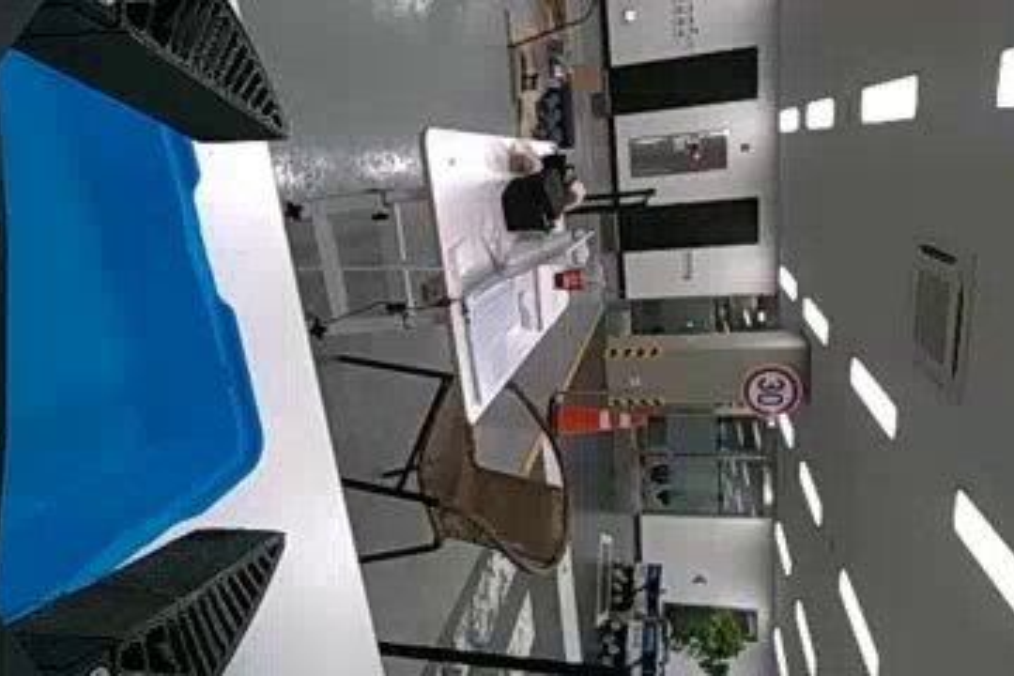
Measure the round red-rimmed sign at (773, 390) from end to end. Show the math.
Physical size ≈ 45.2 cm
Edges: (742, 390), (801, 390)
Size in pixels = 801 − 742 = 59 px
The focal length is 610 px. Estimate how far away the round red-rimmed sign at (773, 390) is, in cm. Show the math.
Distance = focal length × physical size / size in pixels = 610 × 45.2 / 59 = 467.3 cm
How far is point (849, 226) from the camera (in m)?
5.746
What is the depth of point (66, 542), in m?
0.337
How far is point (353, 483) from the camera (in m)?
1.683
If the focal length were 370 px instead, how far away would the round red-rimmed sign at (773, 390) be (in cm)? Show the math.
Distance = focal length × physical size / size in pixels = 370 × 45.2 / 59 = 283.5 cm
